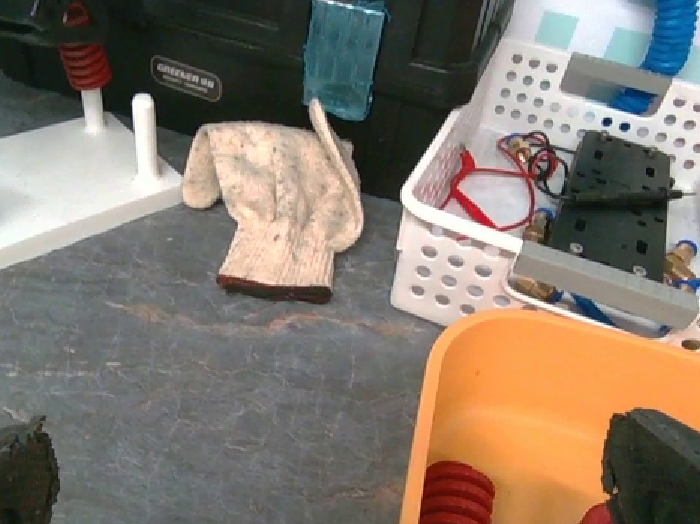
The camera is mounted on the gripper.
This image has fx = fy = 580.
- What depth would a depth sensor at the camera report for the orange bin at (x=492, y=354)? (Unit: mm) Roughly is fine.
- 270 millimeters
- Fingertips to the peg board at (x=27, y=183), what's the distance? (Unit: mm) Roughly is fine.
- 343 millimeters
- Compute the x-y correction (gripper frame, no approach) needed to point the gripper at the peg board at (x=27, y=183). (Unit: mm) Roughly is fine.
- 188 millimeters left; 60 millimeters down
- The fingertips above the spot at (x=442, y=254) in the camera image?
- no
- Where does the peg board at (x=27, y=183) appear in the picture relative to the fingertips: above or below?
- above
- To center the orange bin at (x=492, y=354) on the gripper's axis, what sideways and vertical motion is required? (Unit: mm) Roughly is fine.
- 82 millimeters right; 93 millimeters down
